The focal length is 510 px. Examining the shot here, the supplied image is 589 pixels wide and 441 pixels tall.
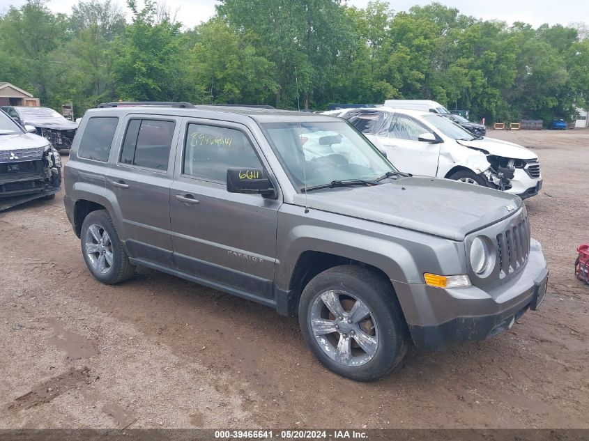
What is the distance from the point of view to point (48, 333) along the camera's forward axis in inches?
177

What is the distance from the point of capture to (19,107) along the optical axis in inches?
717

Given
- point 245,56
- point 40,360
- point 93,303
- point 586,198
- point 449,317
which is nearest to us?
point 449,317

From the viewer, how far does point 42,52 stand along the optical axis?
34.9 m

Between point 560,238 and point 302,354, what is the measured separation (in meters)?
5.29

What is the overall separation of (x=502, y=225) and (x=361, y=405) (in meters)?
1.61

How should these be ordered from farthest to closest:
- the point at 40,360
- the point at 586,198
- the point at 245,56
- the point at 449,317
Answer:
1. the point at 245,56
2. the point at 586,198
3. the point at 40,360
4. the point at 449,317

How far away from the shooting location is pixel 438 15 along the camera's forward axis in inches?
2368

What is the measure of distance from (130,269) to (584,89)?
226 ft

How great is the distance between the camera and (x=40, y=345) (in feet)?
14.0

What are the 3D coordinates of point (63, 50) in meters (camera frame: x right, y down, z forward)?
(-16.36, -12.02, 36.16)

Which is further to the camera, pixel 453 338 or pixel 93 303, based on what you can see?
pixel 93 303

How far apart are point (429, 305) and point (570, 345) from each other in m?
1.84

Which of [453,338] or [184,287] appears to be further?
[184,287]

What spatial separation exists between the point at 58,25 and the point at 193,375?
38795 millimetres

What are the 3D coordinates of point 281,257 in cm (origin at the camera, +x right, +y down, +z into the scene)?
(-10, 28, 390)

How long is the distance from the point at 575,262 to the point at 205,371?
4562mm

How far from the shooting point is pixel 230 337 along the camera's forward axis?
4406mm

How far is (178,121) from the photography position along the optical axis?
15.4 feet

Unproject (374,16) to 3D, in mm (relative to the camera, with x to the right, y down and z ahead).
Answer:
(7458, -19001, 47594)

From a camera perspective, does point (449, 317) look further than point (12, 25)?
No

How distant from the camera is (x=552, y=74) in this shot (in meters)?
57.1

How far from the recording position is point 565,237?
7695 millimetres
